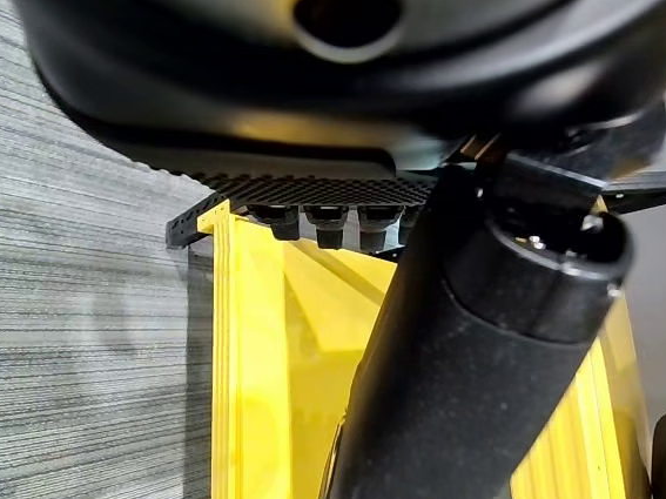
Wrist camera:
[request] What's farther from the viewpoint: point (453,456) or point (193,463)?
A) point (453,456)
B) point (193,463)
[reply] B
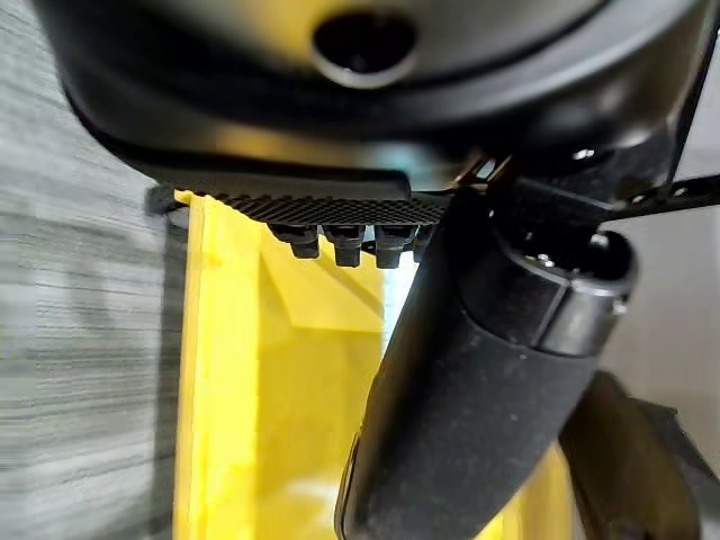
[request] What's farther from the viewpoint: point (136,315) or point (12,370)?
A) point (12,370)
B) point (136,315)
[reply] B
